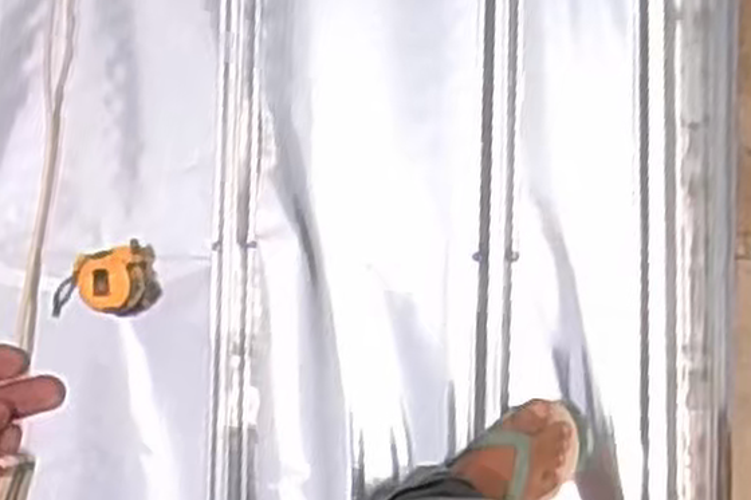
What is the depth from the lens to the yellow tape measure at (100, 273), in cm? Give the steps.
Edges: (53, 293), (162, 293)
True size across the line of sight ≈ 13.9 cm
Size in pixels = 162 − 53 = 109 px
Focal length ≈ 1060 px
Depth = focal length × true size / size in pixels = 1060 × 13.9 / 109 = 135.2 cm
